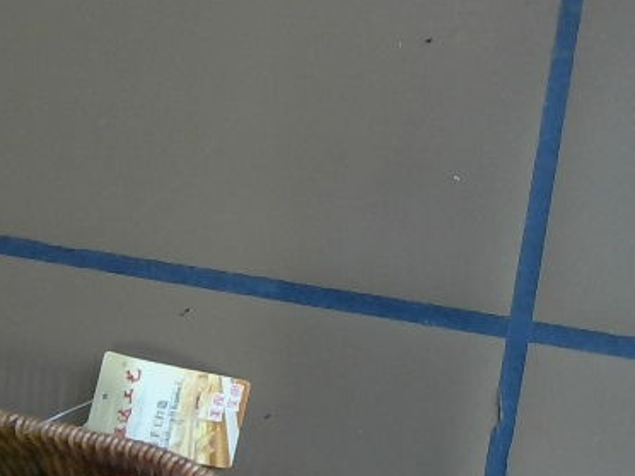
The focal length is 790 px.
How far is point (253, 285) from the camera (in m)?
0.379
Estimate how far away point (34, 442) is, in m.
0.344
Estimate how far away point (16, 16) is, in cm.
41.0
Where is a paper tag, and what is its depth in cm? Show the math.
Pixel: (178, 410)
Edges: (96, 390), (240, 426)
Size in pixels = √((240 − 96)² + (426 − 390)²) = 148 px
Real size ≈ 7.1 cm
Distance = focal length × real size / size in pixels = 790 × 7.1 / 148 = 37.9 cm
